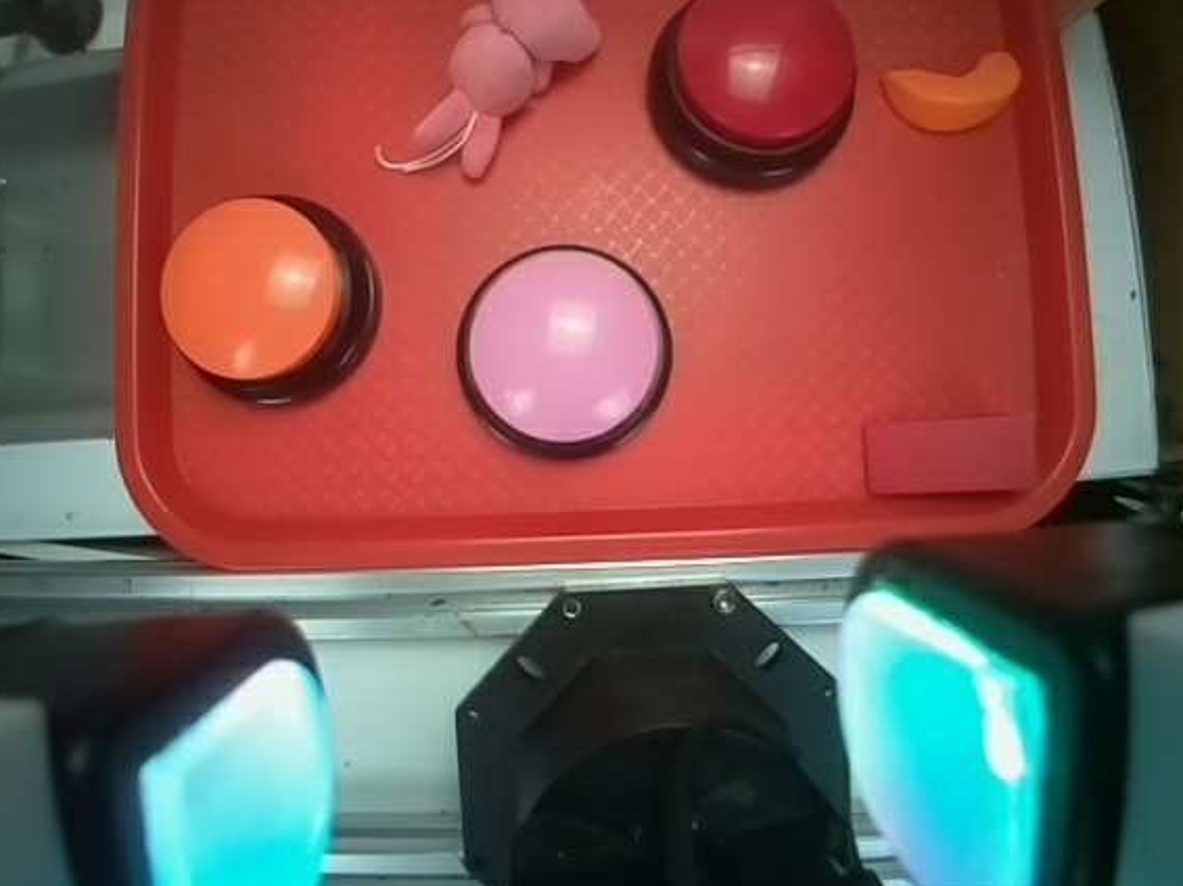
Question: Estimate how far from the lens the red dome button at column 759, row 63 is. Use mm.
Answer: 264 millimeters

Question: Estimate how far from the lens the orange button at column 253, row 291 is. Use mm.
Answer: 257 millimeters

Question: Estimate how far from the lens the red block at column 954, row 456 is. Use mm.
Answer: 285 millimeters

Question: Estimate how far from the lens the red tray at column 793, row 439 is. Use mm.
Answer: 292 millimeters

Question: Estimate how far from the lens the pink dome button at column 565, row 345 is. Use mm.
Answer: 260 millimeters

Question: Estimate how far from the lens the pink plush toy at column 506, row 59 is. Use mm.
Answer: 270 millimeters

